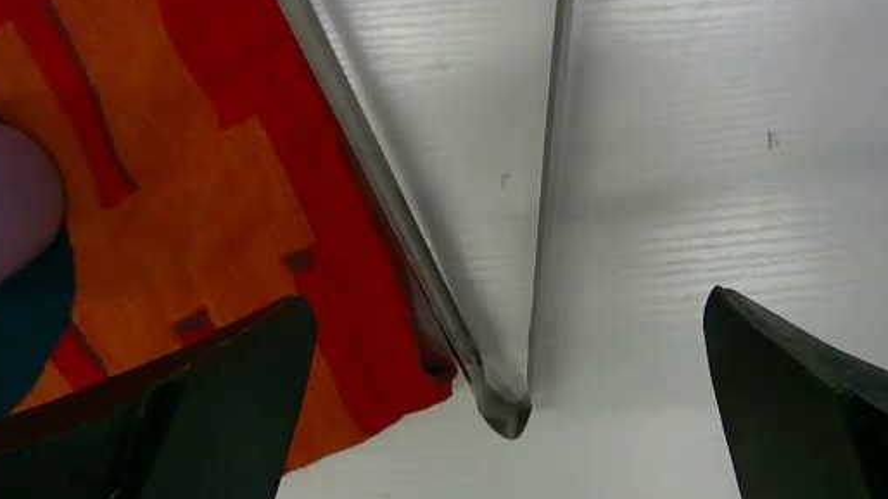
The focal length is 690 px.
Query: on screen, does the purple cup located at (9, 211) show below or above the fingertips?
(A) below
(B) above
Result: B
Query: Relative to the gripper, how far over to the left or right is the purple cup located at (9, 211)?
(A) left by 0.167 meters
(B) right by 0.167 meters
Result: A
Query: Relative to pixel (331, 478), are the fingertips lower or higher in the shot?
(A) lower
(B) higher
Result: B
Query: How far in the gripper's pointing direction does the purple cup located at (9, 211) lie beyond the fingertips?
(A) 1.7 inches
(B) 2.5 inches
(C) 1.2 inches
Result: B
